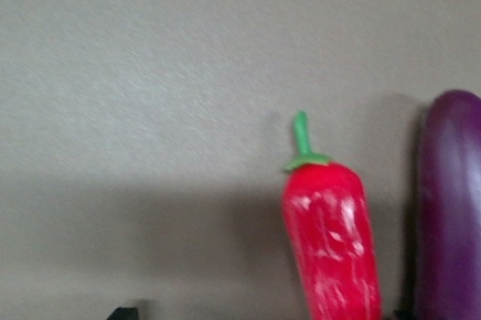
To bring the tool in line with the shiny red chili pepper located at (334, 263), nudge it right.
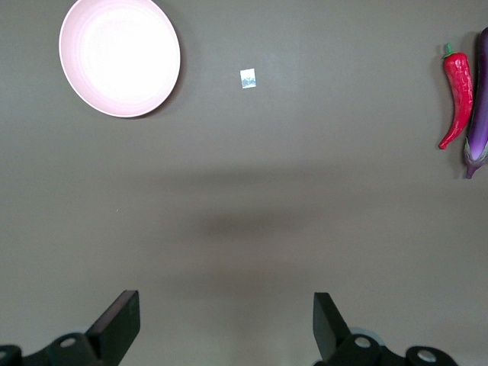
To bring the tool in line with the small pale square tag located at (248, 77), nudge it right.
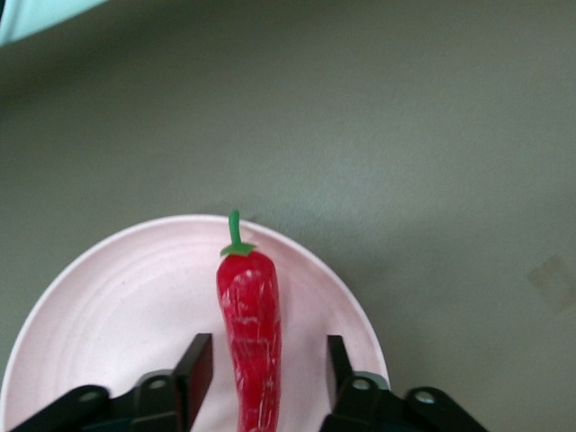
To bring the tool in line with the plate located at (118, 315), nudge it left.
